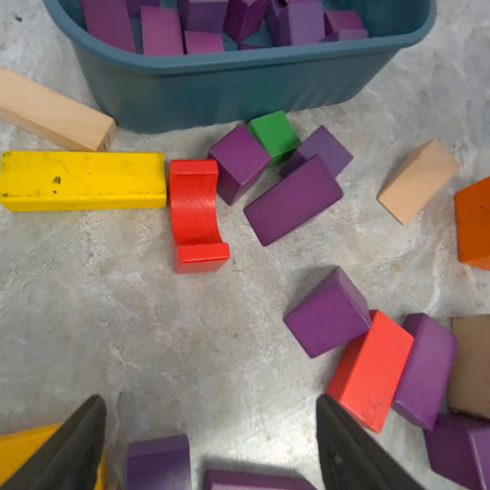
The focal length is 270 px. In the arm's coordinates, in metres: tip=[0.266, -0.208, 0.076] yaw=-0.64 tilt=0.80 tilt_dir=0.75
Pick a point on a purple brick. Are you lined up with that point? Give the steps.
Purple brick: pixel (158, 462)
Spot straight below the gripper: (191, 380)
Gap right in the image ≈ -0.017 m
Gap up in the image ≈ -0.031 m
Image right, in the arm's axes = (cos(yaw), sin(yaw)) = (cos(-0.64), sin(-0.64)) = (0.802, -0.597)
Image up, in the arm's axes = (-sin(yaw), cos(yaw)) = (0.597, 0.802)
Move = gap right · image right + gap up · image up = -0.017 · (0.802, -0.597) + (-0.031) · (0.597, 0.802) = (-0.032, -0.015) m
Target = tip + move = (0.266, -0.208) + (-0.032, -0.015) = (0.234, -0.223) m
Length of the move = √((-0.032)² + (-0.015)²) = 0.035 m
Lined up (within 0.02 m)? 0.035 ≥ 0.02, so no
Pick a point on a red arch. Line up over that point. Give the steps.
Red arch: pixel (194, 211)
Spot straight below the gripper: (191, 380)
Gap right in the image ≈ -0.002 m
Gap up in the image ≈ 0.090 m
Image right, in the arm's axes = (cos(yaw), sin(yaw)) = (cos(-0.64), sin(-0.64)) = (0.802, -0.597)
Image up, in the arm's axes = (-sin(yaw), cos(yaw)) = (0.597, 0.802)
Move = gap right · image right + gap up · image up = -0.002 · (0.802, -0.597) + 0.090 · (0.597, 0.802) = (0.052, 0.073) m
Target = tip + move = (0.266, -0.208) + (0.052, 0.073) = (0.318, -0.135) m
Length of the move = √(0.052² + 0.073²) = 0.090 m
Lined up to begin with (within 0.02 m)? 0.090 ≥ 0.02, so no
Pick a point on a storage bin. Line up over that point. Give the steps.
Storage bin: pixel (229, 94)
Spot straight below the gripper: (191, 380)
Gap right in the image ≈ 0.015 m
Gap up in the image ≈ 0.152 m
Image right, in the arm's axes = (cos(yaw), sin(yaw)) = (cos(-0.64), sin(-0.64)) = (0.802, -0.597)
Image up, in the arm's axes = (-sin(yaw), cos(yaw)) = (0.597, 0.802)
Move = gap right · image right + gap up · image up = 0.015 · (0.802, -0.597) + 0.152 · (0.597, 0.802) = (0.103, 0.113) m
Target = tip + move = (0.266, -0.208) + (0.103, 0.113) = (0.369, -0.095) m
Length of the move = √(0.103² + 0.113²) = 0.153 m
Lined up to begin with (within 0.02 m)? 0.153 ≥ 0.02, so no
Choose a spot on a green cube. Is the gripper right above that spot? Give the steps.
Green cube: pixel (272, 133)
Spot straight below the gripper: (191, 380)
Gap right in the image ≈ 0.052 m
Gap up in the image ≈ 0.150 m
Image right, in the arm's axes = (cos(yaw), sin(yaw)) = (cos(-0.64), sin(-0.64)) = (0.802, -0.597)
Image up, in the arm's axes = (-sin(yaw), cos(yaw)) = (0.597, 0.802)
Move = gap right · image right + gap up · image up = 0.052 · (0.802, -0.597) + 0.150 · (0.597, 0.802) = (0.131, 0.089) m
Target = tip + move = (0.266, -0.208) + (0.131, 0.089) = (0.397, -0.119) m
Length of the move = √(0.131² + 0.089²) = 0.158 m
Lined up (within 0.02 m)? 0.158 ≥ 0.02, so no
